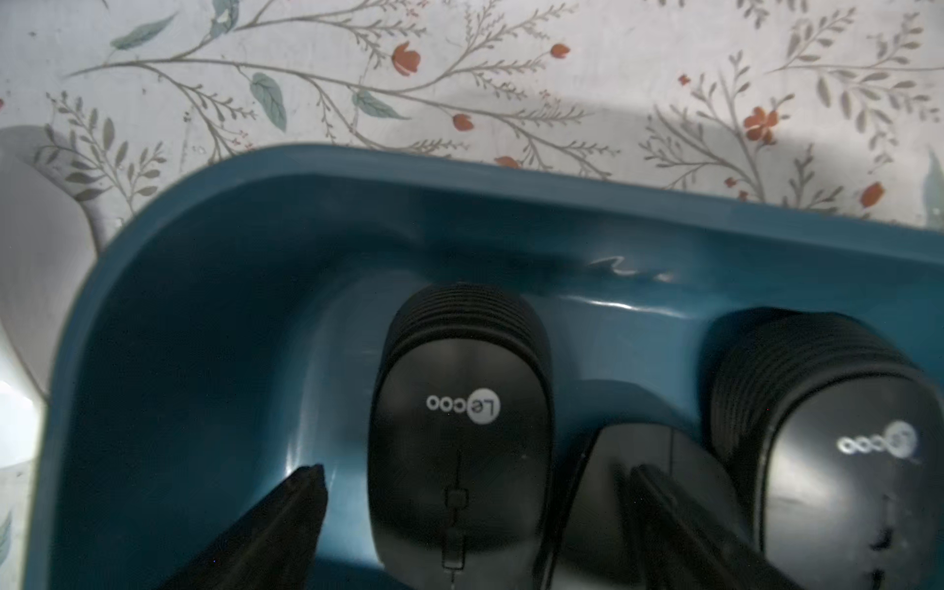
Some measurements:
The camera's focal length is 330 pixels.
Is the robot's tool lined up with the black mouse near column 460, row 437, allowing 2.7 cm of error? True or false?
true
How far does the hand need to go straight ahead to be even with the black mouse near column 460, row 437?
Around 5 mm forward.
